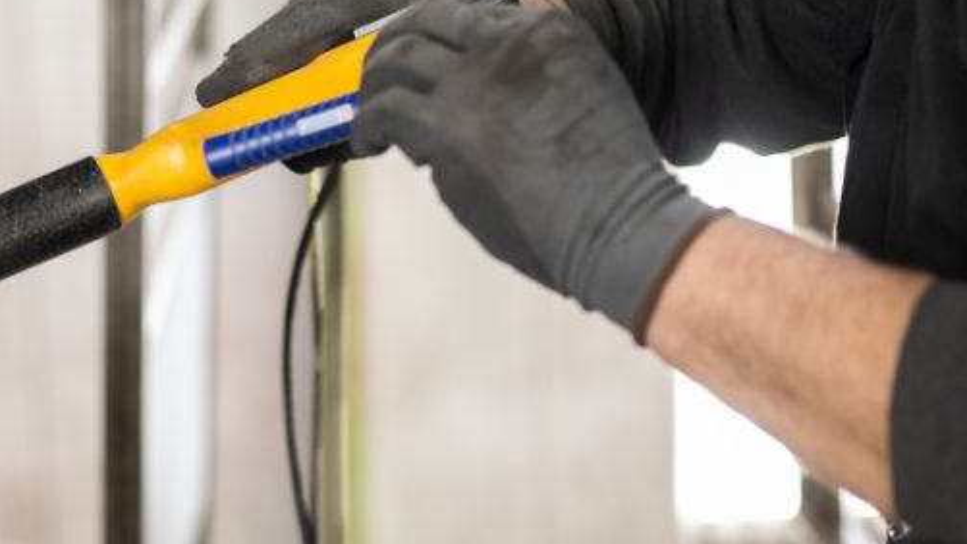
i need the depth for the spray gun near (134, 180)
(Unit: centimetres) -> In this image, the depth of the spray gun near (134, 180) is roughly 106.4 centimetres.
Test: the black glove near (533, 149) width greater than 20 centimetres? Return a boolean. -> false
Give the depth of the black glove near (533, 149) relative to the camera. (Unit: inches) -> From the viewpoint of this photo, the black glove near (533, 149) is 36.8 inches away.
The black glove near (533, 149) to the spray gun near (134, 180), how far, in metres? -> Taking depth into account, the black glove near (533, 149) and the spray gun near (134, 180) are 0.221 metres apart.
